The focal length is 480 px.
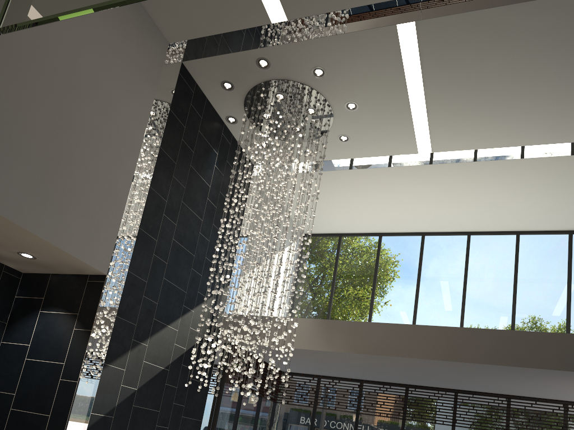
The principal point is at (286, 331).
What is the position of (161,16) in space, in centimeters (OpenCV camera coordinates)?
(-149, -372, 571)

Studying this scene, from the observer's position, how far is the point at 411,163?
766cm

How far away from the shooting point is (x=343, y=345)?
7259 millimetres

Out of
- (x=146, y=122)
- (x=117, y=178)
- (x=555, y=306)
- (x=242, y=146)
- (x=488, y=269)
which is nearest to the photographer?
(x=117, y=178)

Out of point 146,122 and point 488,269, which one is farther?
point 488,269

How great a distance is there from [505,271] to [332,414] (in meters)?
4.22

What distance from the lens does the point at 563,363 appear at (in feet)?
20.2

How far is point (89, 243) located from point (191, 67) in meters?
3.01

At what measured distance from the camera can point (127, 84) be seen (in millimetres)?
5457

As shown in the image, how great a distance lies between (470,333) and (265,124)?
4.30 meters

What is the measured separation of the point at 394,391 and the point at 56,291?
6088 mm

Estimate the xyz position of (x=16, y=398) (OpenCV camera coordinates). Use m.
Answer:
(-2.97, 0.74, 5.30)

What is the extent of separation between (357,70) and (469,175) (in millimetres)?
2761

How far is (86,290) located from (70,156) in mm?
1418

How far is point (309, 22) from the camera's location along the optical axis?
5457mm

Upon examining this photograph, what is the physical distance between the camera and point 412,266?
9.68m

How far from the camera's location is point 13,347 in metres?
5.54

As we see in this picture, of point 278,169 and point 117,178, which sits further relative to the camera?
point 278,169

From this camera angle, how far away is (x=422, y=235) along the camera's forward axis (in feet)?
32.0

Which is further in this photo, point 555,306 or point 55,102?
point 555,306

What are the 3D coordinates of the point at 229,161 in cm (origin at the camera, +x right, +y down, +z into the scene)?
(-91, -269, 766)

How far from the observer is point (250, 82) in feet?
21.4

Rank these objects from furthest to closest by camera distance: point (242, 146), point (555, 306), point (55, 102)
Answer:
point (555, 306), point (242, 146), point (55, 102)
